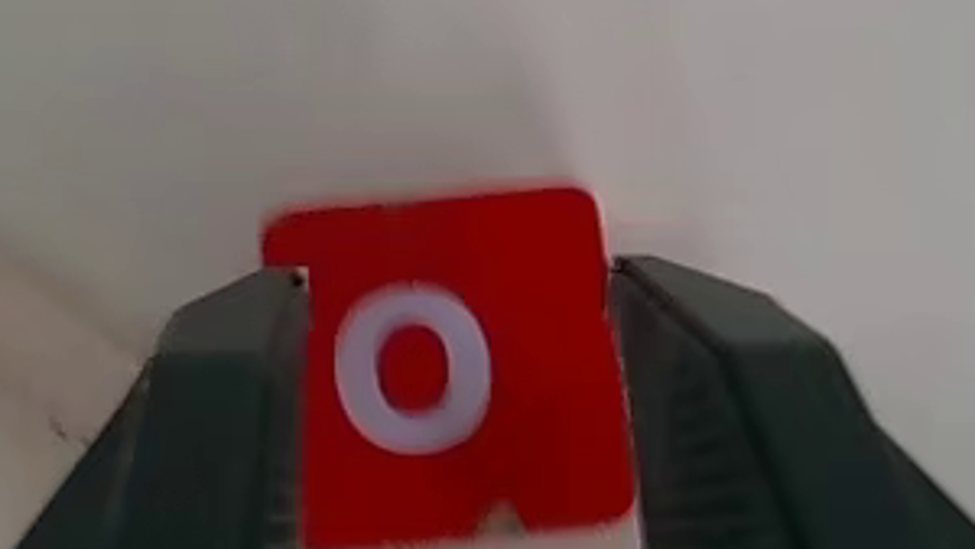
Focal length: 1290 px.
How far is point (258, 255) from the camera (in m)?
0.131
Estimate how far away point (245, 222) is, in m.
0.133
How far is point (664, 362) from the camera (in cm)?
8.6
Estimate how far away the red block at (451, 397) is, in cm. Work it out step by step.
Real size ≈ 3.0 cm
Endpoints: (431, 203), (466, 533)
Size in the image = √((466 - 431)² + (533 - 203)²) = 332 px
Distance from the camera = focal length · real size / size in the image = 1290 · 3.0 / 332 = 11.7 cm
